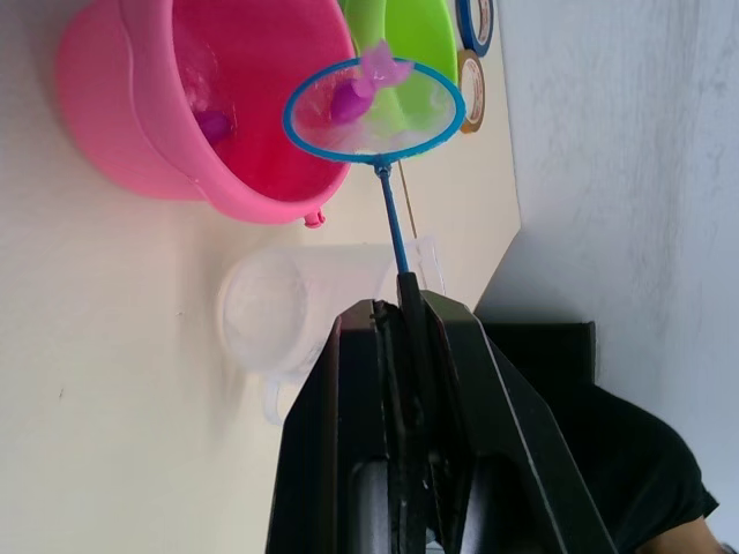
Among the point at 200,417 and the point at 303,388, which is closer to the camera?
the point at 303,388

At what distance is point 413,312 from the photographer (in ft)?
0.270

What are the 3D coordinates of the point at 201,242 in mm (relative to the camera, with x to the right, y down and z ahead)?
(-98, -18, 264)

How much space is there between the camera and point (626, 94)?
736 millimetres

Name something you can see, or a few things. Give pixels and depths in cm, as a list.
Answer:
- pink toy fish (349,102): 18.7 cm

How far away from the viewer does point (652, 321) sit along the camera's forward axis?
937 millimetres

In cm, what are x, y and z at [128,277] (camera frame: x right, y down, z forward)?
(-12.4, 0.2, 23.1)

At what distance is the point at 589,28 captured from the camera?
70.6cm

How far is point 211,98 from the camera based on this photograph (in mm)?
230

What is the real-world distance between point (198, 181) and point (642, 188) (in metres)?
0.861

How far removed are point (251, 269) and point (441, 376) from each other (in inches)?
9.24

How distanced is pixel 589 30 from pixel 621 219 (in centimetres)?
34.6

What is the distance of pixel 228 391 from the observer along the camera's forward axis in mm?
286

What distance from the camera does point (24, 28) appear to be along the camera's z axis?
181 millimetres

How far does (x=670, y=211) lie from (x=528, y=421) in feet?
3.023

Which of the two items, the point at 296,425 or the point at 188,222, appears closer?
the point at 296,425

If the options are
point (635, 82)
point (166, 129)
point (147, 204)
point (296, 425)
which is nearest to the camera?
point (296, 425)

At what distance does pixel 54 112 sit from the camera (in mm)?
193
